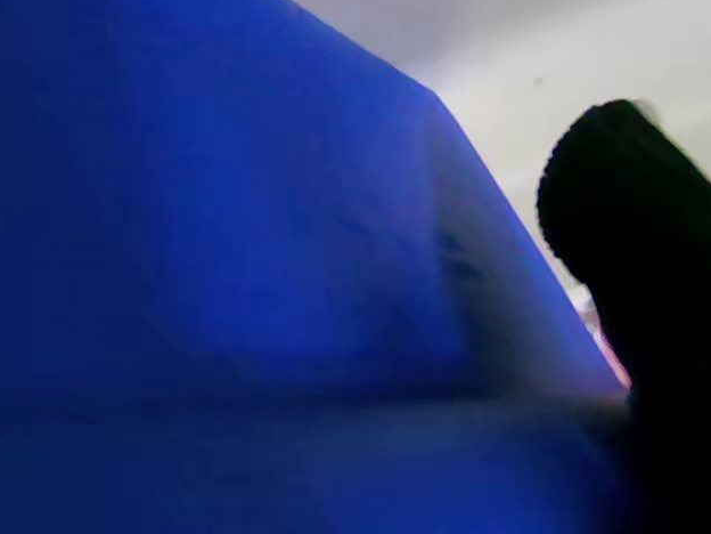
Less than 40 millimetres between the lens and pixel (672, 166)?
nope
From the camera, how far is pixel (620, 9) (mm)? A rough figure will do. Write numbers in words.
one hundred twenty millimetres
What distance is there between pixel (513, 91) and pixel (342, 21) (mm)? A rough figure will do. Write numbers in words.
fifty-two millimetres
